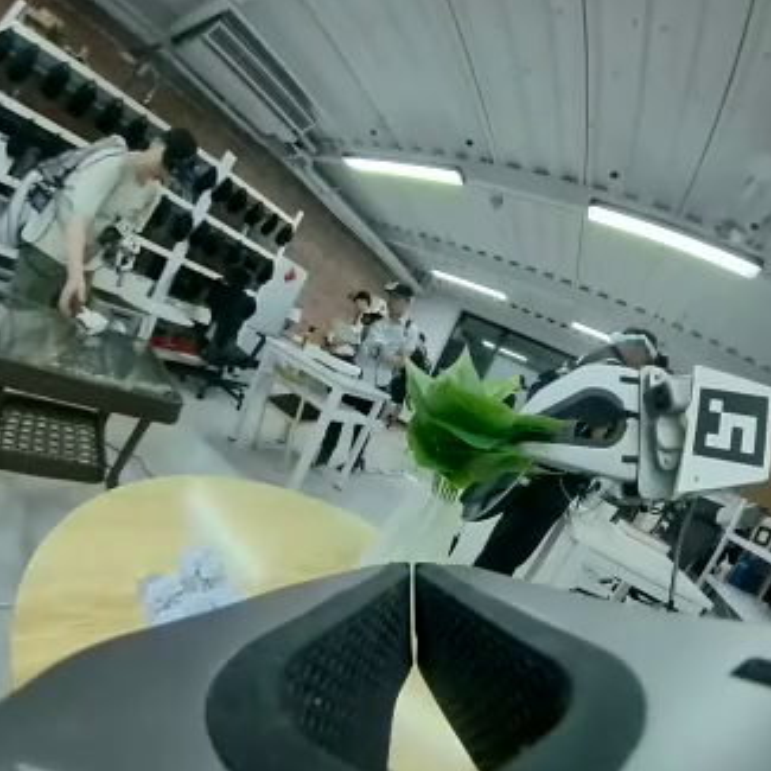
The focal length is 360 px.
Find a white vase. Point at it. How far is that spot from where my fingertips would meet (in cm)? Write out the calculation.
Where the fingertips would meet: at (429, 553), depth ≈ 11.0 cm
White vase: at (423, 530), depth ≈ 29.7 cm
Ahead = object depth - fingertip depth = 29.7 - 11.0 = 18.7 cm
Right of the fingertips ≈ 0.8 cm
Down from the fingertips ≈ 6.9 cm
Straight-line distance = √(ahead² + right² + down²) = √(18.7² + 0.8² + 6.9²) = 19.9 cm
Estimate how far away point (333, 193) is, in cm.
386.5
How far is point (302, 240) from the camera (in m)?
4.227
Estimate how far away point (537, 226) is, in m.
3.292
